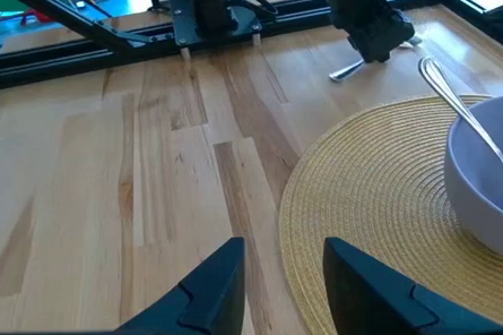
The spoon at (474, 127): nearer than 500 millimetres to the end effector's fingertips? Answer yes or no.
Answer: Yes
